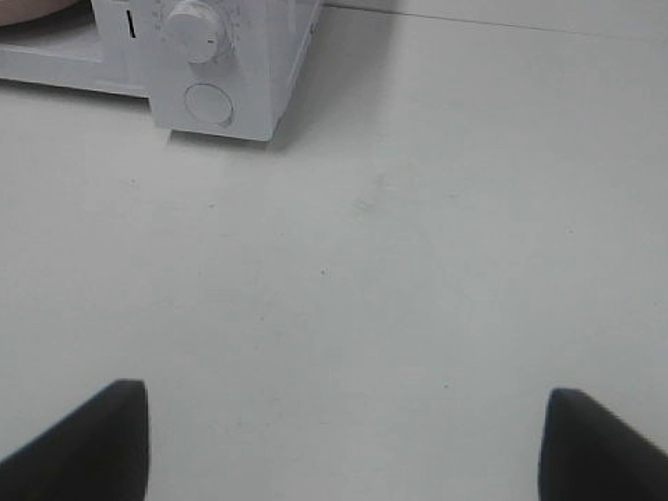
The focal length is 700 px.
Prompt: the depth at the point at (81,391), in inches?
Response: Depth: 15.6 in.

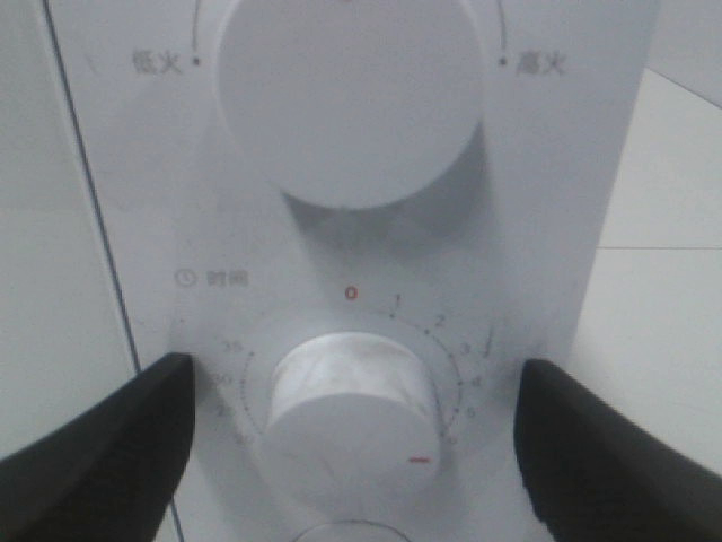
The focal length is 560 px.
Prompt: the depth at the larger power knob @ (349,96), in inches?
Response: Depth: 3.0 in.

